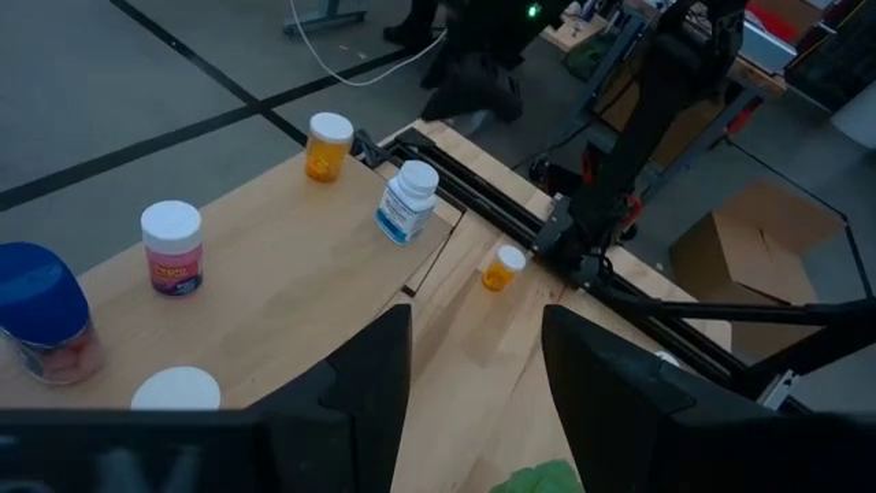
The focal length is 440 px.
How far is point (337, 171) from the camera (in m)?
0.505
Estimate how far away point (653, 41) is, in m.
0.508
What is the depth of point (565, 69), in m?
3.653
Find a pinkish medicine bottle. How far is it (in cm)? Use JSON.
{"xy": [171, 218], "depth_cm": 31.4}
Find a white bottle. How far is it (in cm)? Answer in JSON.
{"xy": [405, 207], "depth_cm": 44.7}
